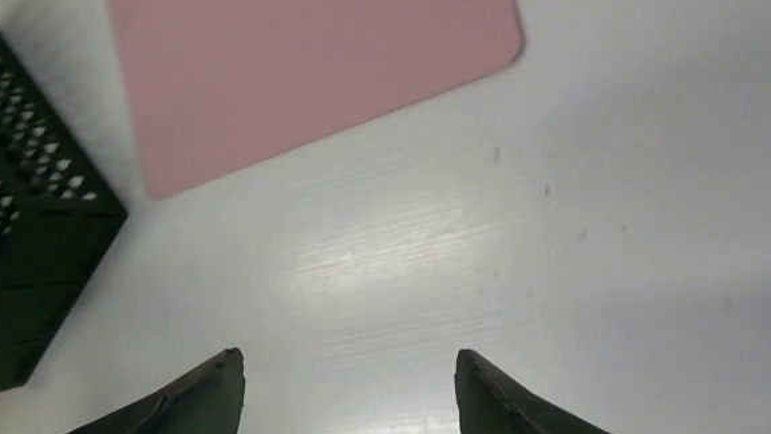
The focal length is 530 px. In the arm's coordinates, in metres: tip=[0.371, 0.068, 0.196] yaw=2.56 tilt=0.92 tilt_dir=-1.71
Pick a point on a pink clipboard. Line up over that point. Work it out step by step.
Pink clipboard: pixel (245, 68)
Where the gripper would land: (510, 306)
Offset right in the image ≈ -0.188 m
Offset up in the image ≈ 0.162 m
Image right, in the arm's axes = (cos(yaw), sin(yaw)) = (cos(2.56), sin(2.56)) = (-0.836, 0.549)
Image up, in the arm's axes = (-sin(yaw), cos(yaw)) = (-0.549, -0.836)
Move = offset right × image right + offset up × image up = -0.188 × (-0.836, 0.549) + 0.162 × (-0.549, -0.836) = (0.068, -0.239) m
Target = tip + move = (0.371, 0.068) + (0.068, -0.239) = (0.439, -0.171) m
Distance to move = √(0.068² + (-0.239)²) = 0.248 m
Lined up before moving (within 0.02 m)? 0.248 ≥ 0.02, so no
